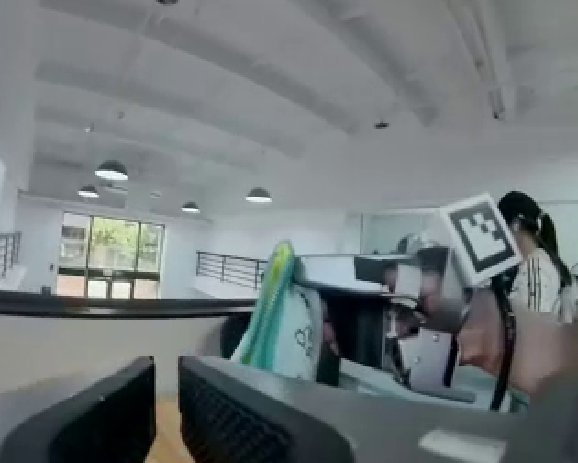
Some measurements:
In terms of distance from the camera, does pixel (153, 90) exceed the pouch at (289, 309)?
Yes

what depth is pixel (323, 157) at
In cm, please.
Approximately 652.1 centimetres

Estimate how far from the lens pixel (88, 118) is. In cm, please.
Approximately 413.5 centimetres

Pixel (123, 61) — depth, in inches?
Approximately 122.2 inches

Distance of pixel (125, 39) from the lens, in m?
Approximately 2.708 metres

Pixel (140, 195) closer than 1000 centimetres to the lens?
Yes

